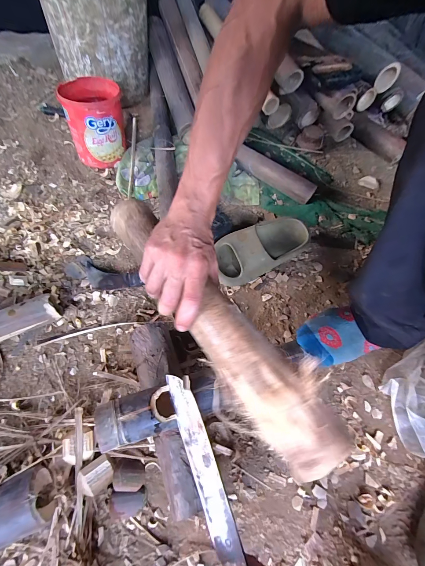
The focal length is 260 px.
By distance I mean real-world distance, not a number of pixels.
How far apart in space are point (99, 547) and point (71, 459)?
12.0 centimetres

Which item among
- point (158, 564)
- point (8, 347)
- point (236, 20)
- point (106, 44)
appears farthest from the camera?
point (106, 44)

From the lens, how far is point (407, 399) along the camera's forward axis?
18.31 inches

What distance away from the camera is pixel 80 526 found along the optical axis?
13.26 inches

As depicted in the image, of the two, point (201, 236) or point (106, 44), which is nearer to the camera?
point (201, 236)

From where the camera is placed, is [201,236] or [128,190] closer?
[201,236]

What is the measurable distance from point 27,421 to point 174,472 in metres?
0.253

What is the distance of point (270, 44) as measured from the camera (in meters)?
0.259

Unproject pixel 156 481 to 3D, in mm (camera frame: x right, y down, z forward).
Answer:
(-85, 300, 378)

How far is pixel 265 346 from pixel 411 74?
1.183 meters

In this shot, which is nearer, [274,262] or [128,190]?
[274,262]

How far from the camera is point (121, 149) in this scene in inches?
26.76

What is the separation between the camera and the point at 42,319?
439mm

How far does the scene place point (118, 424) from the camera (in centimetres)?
31.7

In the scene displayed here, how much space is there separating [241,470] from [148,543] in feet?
0.521

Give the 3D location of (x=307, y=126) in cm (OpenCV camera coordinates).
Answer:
(27.6, -46.2, 81.0)

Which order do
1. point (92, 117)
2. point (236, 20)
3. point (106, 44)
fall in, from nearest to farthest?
point (236, 20), point (92, 117), point (106, 44)

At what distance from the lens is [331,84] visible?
69.5cm

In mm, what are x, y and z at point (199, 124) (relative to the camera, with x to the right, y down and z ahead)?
(-16, -175, 296)

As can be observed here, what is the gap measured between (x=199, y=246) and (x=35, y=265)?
420mm

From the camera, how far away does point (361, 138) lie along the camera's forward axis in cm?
83.2

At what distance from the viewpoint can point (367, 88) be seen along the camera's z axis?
80.1 centimetres

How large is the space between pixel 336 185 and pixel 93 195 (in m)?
0.659
